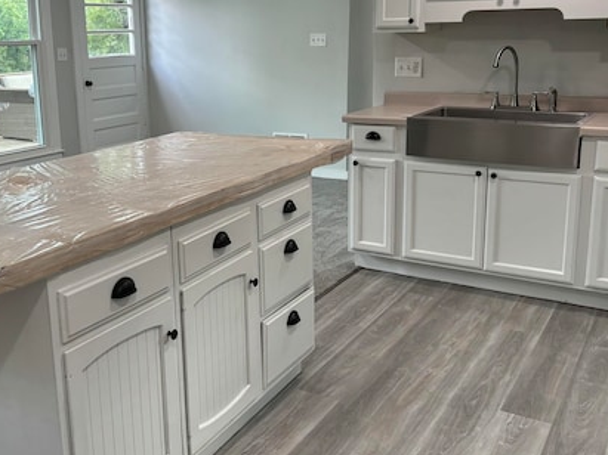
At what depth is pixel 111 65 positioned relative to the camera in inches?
241

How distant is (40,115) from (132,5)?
1.57m

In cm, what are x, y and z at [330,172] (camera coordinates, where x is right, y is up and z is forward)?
(23, 50, 608)

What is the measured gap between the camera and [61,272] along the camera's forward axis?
1456 millimetres

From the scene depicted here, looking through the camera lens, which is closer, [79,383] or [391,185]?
[79,383]

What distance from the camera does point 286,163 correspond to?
2258 millimetres

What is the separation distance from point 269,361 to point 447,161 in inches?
60.7

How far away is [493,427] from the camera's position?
238cm

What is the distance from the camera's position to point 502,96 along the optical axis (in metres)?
3.74

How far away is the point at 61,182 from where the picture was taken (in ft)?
6.57

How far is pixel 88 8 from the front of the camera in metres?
5.86

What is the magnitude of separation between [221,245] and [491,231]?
183cm

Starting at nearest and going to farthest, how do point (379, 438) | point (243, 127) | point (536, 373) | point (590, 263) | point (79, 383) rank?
1. point (79, 383)
2. point (379, 438)
3. point (536, 373)
4. point (590, 263)
5. point (243, 127)

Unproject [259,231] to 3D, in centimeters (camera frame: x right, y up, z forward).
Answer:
(-15, -1, 221)

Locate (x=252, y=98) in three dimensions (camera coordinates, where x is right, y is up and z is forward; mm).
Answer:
(-481, 1202, 6191)

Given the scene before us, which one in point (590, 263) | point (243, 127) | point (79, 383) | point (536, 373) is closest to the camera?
point (79, 383)

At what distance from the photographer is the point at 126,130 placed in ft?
21.2

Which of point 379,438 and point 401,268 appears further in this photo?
point 401,268

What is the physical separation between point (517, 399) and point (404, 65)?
6.83ft

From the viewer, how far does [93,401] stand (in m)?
1.59

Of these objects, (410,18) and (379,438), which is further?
(410,18)

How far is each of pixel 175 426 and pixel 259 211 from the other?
70 cm

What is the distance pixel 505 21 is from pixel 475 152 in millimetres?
863
